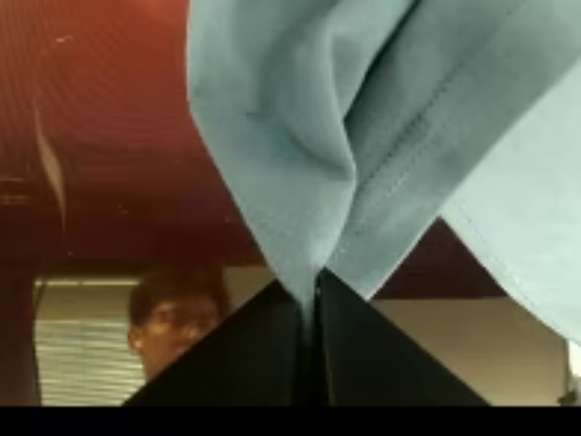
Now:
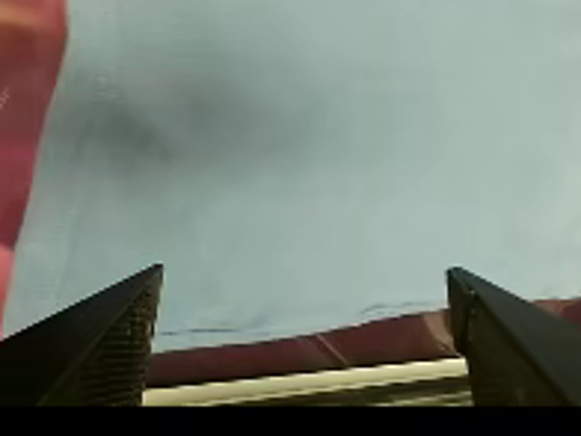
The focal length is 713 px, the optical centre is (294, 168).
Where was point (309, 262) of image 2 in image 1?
out of view
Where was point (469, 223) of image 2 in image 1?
out of view
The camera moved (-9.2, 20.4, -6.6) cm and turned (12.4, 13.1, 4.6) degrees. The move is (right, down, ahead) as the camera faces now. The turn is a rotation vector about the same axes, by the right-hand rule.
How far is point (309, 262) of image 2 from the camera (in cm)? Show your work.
Same point in image 1: out of view, so can't triangulate
Estimated depth ≈ 32.8 cm
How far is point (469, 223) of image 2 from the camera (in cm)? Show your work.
Same point in image 1: out of view, so can't triangulate
Estimated depth ≈ 37.0 cm
